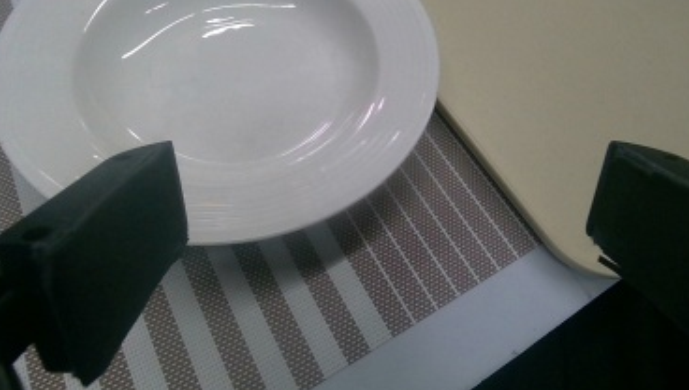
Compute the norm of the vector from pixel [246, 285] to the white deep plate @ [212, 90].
about 4.3 inches
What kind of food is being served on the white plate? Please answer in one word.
None
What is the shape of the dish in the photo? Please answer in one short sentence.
The dish is round, with a wide rim.
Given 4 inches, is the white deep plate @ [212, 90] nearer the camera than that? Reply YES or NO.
NO
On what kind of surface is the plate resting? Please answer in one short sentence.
It is resting on a woven placemat with brown and pale stripes.
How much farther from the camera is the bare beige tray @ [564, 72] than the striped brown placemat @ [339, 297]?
about 2.5 inches
